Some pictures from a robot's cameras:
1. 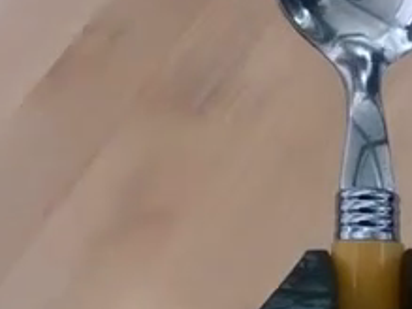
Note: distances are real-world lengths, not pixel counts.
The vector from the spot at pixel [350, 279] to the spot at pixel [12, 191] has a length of 20.3 cm.
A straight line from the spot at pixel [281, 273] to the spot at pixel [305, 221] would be 2.2 cm long.
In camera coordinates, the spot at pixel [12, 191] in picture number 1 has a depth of 26.8 cm.
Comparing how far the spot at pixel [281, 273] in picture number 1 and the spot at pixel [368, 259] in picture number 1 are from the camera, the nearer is the spot at pixel [368, 259] in picture number 1.
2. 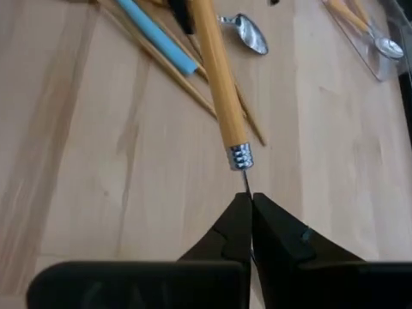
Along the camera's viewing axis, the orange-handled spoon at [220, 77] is 10.4 cm out.
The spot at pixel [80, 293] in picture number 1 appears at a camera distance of 23.9 cm.
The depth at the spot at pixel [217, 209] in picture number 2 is 23.9 cm.
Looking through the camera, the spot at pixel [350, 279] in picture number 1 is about 9.2 cm away.
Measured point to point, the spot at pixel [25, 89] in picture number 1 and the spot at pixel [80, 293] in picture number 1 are 10.2 cm apart.
